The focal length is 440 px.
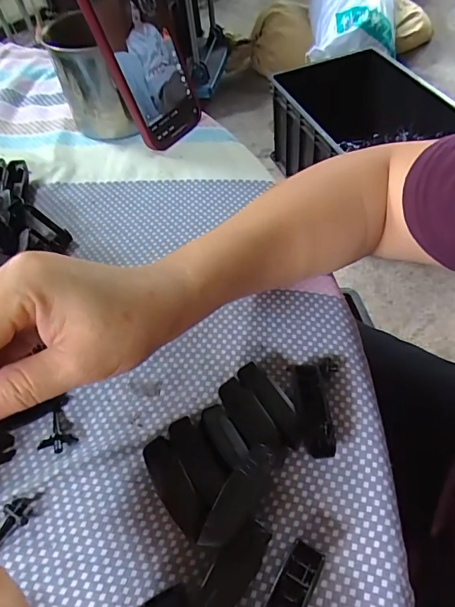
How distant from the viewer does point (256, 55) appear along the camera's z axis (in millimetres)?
2245

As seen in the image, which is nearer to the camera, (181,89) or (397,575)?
(397,575)

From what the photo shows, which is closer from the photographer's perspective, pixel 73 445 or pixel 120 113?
pixel 73 445

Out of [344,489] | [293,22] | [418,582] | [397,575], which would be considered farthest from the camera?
[293,22]

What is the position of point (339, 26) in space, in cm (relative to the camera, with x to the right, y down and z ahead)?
(46.1, -113.2, 179.0)

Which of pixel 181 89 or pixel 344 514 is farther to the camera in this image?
pixel 181 89

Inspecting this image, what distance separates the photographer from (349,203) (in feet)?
0.93

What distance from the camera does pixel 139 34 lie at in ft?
1.28

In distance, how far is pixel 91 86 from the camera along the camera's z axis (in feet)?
1.38

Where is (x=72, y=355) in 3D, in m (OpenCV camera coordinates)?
(-0.065, 0.022, 0.188)

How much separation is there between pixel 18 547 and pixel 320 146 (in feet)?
4.25

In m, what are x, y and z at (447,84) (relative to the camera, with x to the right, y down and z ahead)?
(1.030, -1.021, 2.028)

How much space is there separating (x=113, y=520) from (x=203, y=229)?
0.22 m

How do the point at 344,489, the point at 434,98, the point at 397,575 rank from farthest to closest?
the point at 434,98
the point at 344,489
the point at 397,575

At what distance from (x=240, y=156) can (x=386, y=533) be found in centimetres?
33.3

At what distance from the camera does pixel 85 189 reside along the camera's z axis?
408 millimetres

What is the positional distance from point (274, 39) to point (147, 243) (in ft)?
7.13

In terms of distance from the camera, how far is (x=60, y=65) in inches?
16.40

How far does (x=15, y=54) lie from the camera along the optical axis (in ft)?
1.94

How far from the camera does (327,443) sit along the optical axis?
9.38 inches

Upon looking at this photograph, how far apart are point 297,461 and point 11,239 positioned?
270 mm

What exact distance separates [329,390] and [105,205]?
9.93 inches

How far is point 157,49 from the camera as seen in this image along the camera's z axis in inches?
16.07
